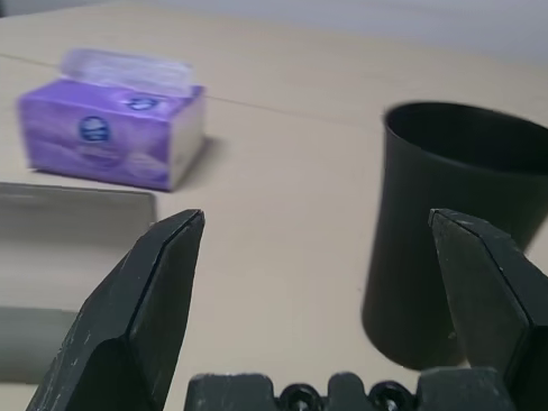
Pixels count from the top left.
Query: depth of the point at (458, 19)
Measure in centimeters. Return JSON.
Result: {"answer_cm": 101}
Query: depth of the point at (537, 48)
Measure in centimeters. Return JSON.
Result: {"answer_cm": 99}
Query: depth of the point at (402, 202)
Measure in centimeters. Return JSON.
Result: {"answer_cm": 18}
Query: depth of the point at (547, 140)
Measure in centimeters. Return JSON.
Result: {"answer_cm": 20}
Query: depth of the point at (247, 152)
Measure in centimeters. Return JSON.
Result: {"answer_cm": 42}
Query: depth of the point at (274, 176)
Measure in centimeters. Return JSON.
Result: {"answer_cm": 38}
